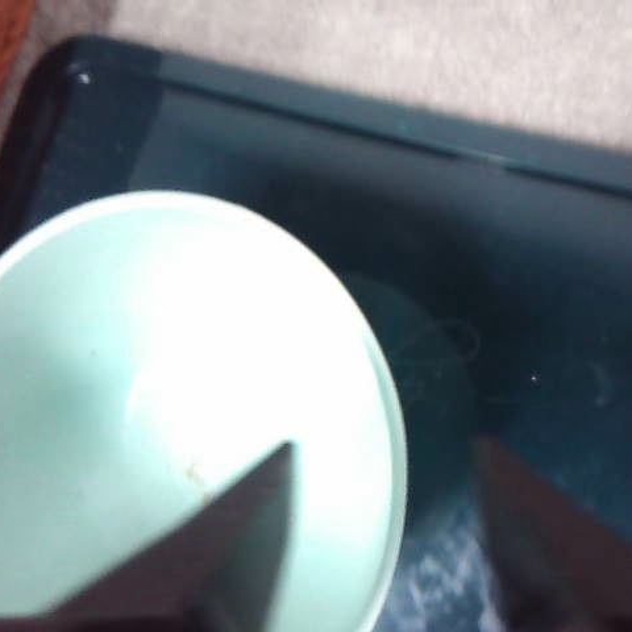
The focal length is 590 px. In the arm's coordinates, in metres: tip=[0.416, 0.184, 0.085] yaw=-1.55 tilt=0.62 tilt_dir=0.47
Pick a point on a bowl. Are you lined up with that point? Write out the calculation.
Bowl: pixel (157, 336)
Going straight down, the gripper lands at: (387, 456)
Gap right in the picture: about -0.080 m
Gap up in the picture: about 0.032 m
Picture right, in the arm's axes = (cos(yaw), sin(yaw)) = (cos(-1.55), sin(-1.55)) = (0.021, -1.000)
Picture up, in the arm's axes = (-sin(yaw), cos(yaw)) = (1.000, 0.021)
Move = gap right * picture right + gap up * picture up = -0.080 * (0.021, -1.000) + 0.032 * (1.000, 0.021) = (0.030, 0.081) m
Target = tip + move = (0.416, 0.184) + (0.030, 0.081) = (0.446, 0.265) m
Distance to move = sqrt(0.030^2 + 0.081^2) = 0.086 m
Lined up (within 0.02 m)? 0.086 >= 0.02, so no
